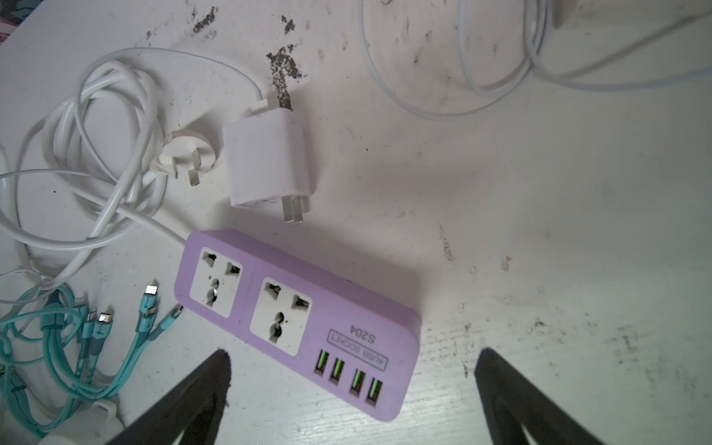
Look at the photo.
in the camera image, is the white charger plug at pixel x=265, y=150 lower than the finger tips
no
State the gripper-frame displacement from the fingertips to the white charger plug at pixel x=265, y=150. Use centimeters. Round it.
left: 5 / up: 5 / forward: 9
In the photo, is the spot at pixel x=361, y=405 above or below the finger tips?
below
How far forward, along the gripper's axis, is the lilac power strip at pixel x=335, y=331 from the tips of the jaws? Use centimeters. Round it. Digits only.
3
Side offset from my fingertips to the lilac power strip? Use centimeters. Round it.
left: 1
